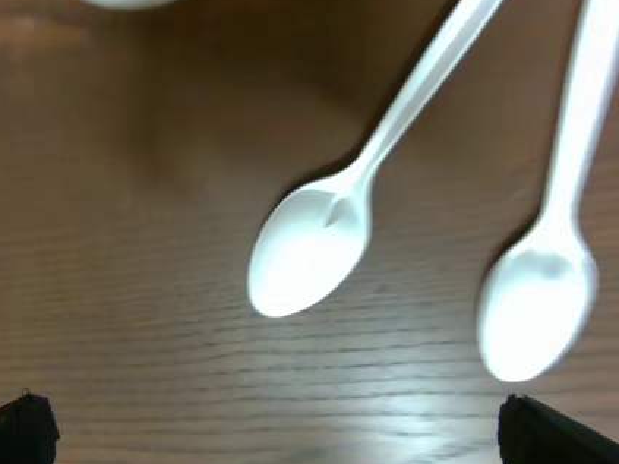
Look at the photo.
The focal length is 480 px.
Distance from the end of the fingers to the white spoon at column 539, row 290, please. approx. 0.135 m
